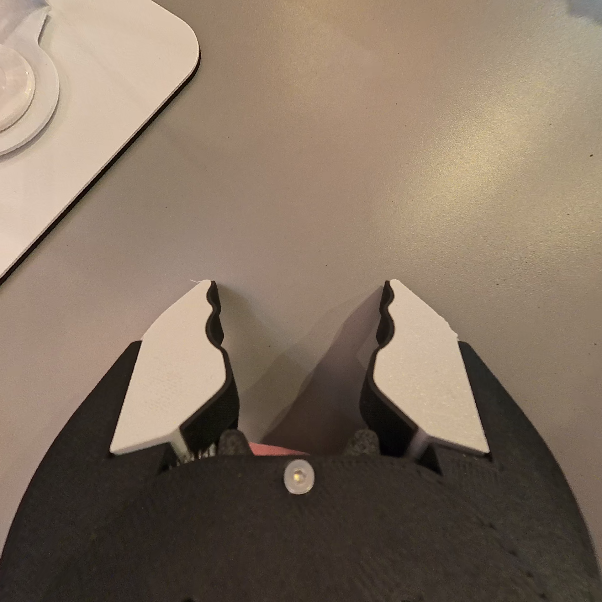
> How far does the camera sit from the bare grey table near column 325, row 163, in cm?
About 15.4 centimeters.
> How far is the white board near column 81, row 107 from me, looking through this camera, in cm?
15.5 centimeters, roughly.
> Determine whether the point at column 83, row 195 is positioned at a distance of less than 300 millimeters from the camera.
Yep.
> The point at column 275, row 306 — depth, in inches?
Looks like 5.5 inches.
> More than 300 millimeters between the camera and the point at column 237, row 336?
Nope.
